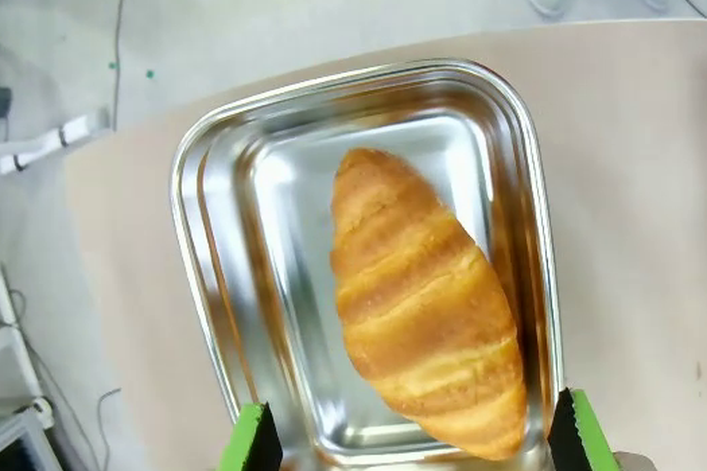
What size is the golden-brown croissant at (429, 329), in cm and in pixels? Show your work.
Real span ≈ 12.2 cm
Endpoints: (390, 153), (455, 446)
Span in pixels = √((455 - 390)² + (446 - 153)²) = 300 px
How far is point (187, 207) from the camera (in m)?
0.168
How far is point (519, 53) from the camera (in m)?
0.186
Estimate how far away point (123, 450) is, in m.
1.415
